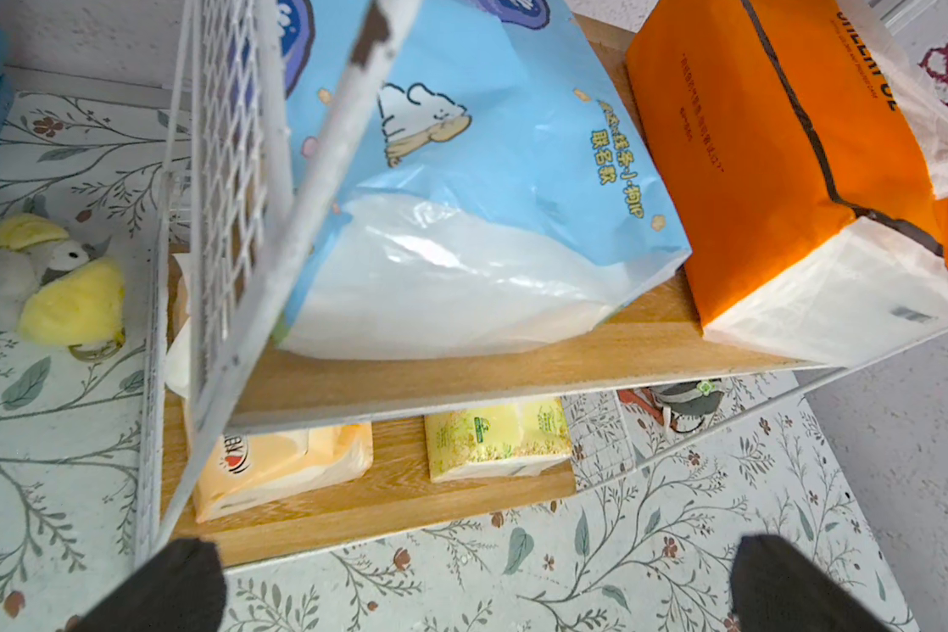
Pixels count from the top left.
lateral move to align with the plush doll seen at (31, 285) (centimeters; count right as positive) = -24
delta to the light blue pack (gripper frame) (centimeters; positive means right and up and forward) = (0, 3, 5)
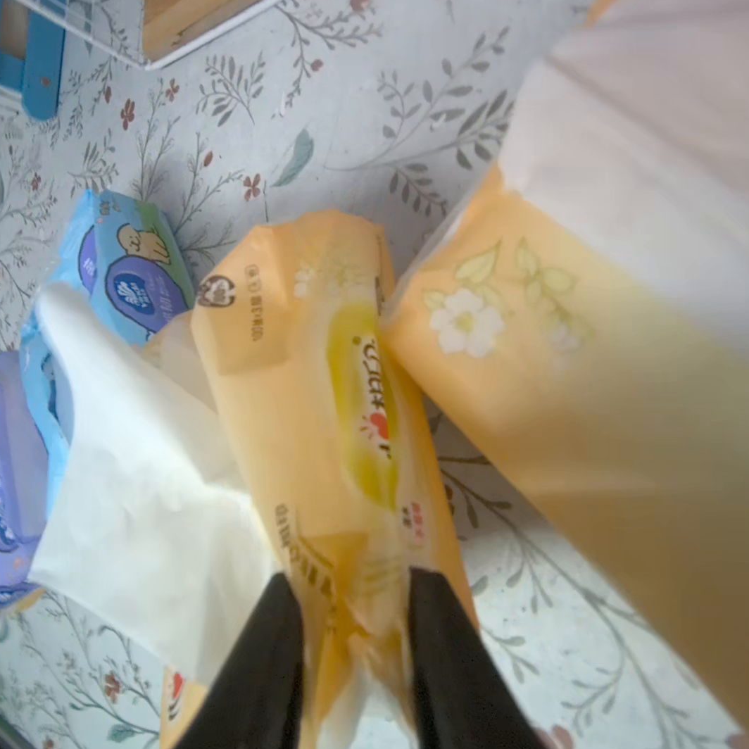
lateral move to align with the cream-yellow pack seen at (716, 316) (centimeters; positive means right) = 5
